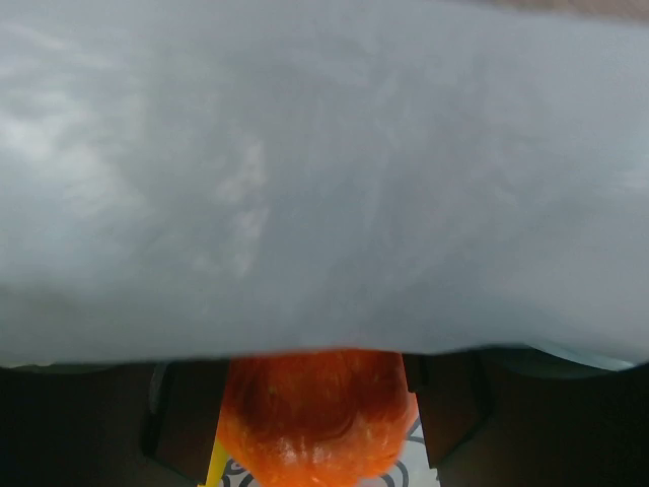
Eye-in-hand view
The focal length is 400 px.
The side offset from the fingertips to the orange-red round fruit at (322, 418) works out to 0.002 m to the right.
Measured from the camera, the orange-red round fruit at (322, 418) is 0.115 m away.
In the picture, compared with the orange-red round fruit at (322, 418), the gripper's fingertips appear higher.
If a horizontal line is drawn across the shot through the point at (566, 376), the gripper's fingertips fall above it.
